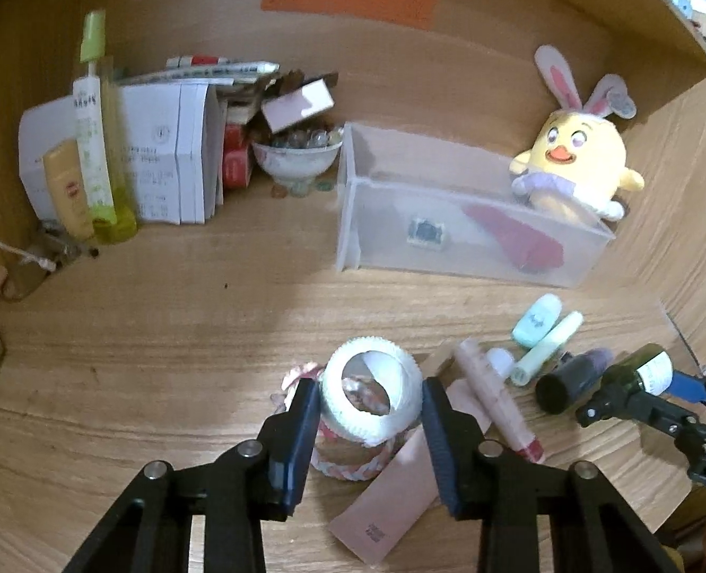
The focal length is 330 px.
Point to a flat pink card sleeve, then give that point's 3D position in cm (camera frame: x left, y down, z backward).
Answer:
[388, 509], at (-1.4, 9.5, -11.5)

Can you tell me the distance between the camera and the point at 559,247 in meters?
0.247

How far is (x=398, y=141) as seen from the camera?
0.334 meters

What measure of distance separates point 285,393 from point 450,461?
11.3 cm

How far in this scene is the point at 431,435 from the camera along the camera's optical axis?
93 mm

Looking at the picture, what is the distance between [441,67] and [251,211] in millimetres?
311

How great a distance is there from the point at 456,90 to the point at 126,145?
1.327ft

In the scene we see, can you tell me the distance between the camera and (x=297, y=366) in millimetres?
185

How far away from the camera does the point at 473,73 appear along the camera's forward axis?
36.1cm

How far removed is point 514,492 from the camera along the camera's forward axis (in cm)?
5.5

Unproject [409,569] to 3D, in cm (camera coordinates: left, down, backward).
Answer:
(-2.3, 12.5, -10.3)

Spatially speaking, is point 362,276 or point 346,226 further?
point 362,276

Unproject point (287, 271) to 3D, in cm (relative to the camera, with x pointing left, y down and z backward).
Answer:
(5.0, -1.2, -24.8)

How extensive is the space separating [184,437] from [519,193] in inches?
17.42

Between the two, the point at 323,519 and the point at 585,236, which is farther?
the point at 585,236

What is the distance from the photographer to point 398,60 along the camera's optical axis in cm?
34.4

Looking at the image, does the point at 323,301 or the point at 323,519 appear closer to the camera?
the point at 323,519

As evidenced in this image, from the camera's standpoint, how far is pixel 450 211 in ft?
0.733
